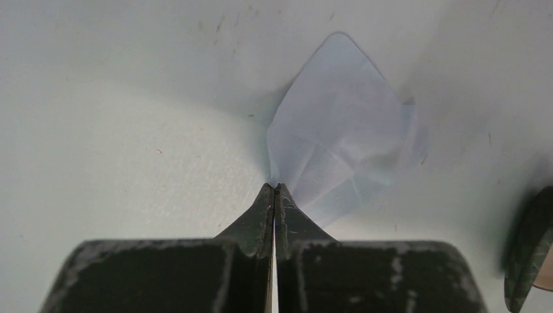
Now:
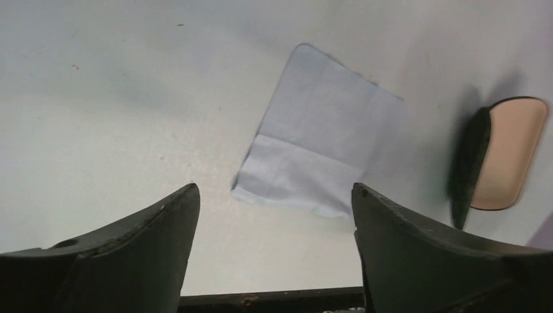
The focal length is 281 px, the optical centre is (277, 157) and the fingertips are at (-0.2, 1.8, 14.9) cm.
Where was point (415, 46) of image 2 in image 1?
[479, 126]
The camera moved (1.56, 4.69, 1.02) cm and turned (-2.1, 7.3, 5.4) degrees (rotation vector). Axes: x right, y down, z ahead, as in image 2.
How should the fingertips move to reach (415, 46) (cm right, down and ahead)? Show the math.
In image 1: (479, 126)
Lens distortion: small
Corrected for the turn = (479, 126) rotated by (2.1, -7.3, -5.4) degrees = (426, 102)
Parallax in y = 102 - 46 = 56 px
Pixels from centre = 102 - 157 = -55 px
Depth = (focal length * move down - pixels from centre * move ahead) / parallax = (281 * 4.69 - (-55) * 1.02) / 56 = (1317.89 - (-56.1)) / 56 = 1373.99 / 56 = 24.5 cm
Right of the camera = (x - centre x) * depth / focal length = (415 - 277) * 24.5 / 281 = 12.0 cm
Down from the camera = (y - centre y) * depth / focal length = (46 - 157) * 24.5 / 281 = -9.7 cm
Offset = (right, down, depth) - fingertips = (12.0, -9.7, 24.5) - (-0.2, 1.8, 14.9) = (12.2, -11.5, 9.6) cm
Is that point where the fingertips would close? no
